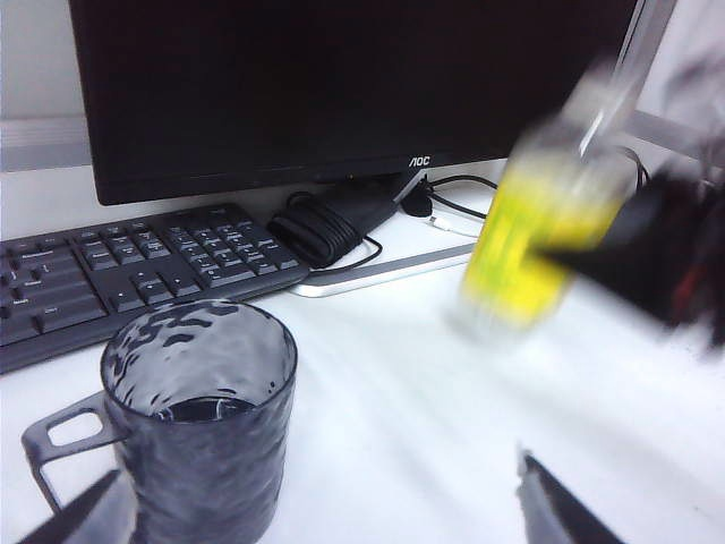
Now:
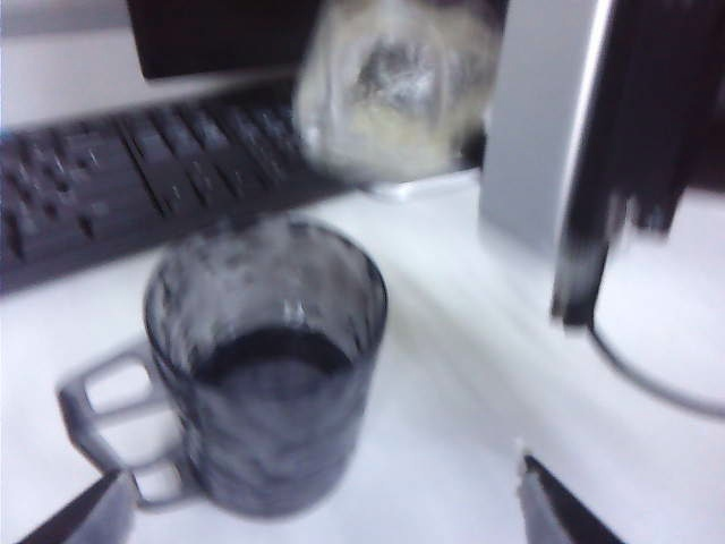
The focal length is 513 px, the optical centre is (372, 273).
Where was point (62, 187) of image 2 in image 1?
[16, 292]
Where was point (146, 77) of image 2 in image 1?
[101, 203]
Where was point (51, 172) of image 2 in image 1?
[6, 280]
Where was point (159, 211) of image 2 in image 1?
[104, 311]
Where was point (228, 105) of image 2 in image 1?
[169, 226]
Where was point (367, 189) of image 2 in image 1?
[290, 289]
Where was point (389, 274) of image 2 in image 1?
[310, 359]
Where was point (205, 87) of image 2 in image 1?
[150, 213]
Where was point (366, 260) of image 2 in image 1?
[281, 326]
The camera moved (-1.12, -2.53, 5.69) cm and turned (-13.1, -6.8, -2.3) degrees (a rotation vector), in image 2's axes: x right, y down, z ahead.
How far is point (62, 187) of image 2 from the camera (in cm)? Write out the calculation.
Same point in image 1: (16, 292)
Lens distortion: small
Corrected for the turn = (16, 292) rotated by (13.1, 6.8, 2.3) degrees = (96, 164)
Disparity in x = 96 − 62 = 34 px
Pixels from centre = 96 − 372 = -276 px
Depth = (focal length × move right − pixels from centre × move ahead) / disparity = (513 × (-1.12) − (-276) × 5.69) / 34 = (-574.56 − (-1570.44)) / 34 = 995.88 / 34 = 29.3 cm
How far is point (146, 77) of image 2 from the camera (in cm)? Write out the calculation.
Same point in image 1: (101, 203)
Lens distortion: small
Corrected for the turn = (101, 203) rotated by (13.1, 6.8, 2.3) degrees = (167, 75)
Disparity in x = 167 − 146 = 21 px
Pixels from centre = 167 − 372 = -205 px
Depth = (focal length × move right − pixels from centre × move ahead) / disparity = (513 × (-1.12) − (-205) × 5.69) / 21 = (-574.56 − (-1166.45)) / 21 = 591.89 / 21 = 28.2 cm
